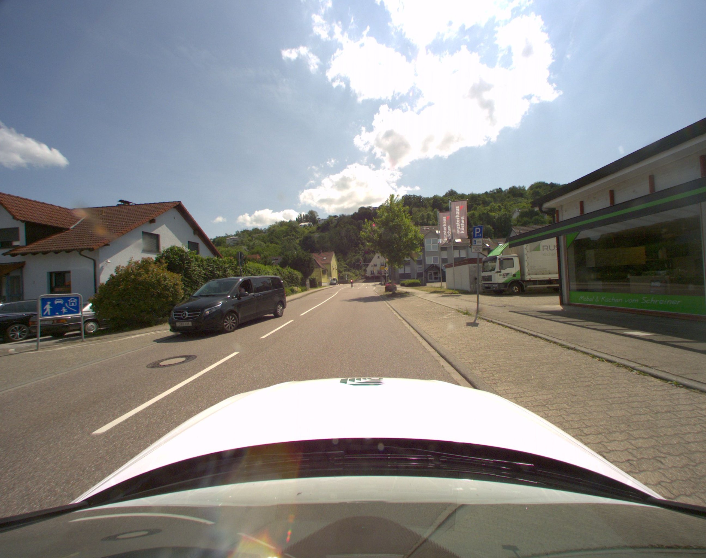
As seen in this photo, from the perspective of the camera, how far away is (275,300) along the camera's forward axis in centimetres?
1130

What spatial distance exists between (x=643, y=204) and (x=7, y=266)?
27196 mm

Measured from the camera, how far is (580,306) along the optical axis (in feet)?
31.5

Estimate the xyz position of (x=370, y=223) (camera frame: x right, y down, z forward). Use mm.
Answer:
(995, -4313, 21329)

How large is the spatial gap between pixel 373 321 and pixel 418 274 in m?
47.0

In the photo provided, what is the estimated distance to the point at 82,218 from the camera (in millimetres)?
18690

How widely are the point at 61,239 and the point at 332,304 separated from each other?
54.2ft

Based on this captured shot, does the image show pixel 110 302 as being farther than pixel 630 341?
Yes

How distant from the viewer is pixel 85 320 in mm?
11143

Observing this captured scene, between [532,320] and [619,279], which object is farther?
[619,279]

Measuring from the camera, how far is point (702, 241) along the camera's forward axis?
20.4 feet

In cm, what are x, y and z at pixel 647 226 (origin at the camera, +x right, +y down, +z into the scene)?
(907, -156, 826)

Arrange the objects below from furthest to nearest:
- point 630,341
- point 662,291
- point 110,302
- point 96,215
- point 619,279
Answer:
point 96,215 → point 110,302 → point 619,279 → point 662,291 → point 630,341

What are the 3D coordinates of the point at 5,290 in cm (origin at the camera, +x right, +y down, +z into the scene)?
(-2089, 78, 1566)

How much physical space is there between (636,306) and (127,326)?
18.1 m

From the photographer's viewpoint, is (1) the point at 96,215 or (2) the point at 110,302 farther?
(1) the point at 96,215

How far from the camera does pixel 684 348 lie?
164 inches

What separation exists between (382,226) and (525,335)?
60.3 ft

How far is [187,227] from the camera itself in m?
21.9

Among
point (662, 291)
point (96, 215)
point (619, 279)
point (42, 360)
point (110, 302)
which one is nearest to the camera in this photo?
point (42, 360)

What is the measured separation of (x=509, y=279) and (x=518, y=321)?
10662mm

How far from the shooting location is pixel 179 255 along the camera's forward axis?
515 inches

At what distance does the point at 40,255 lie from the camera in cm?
1505
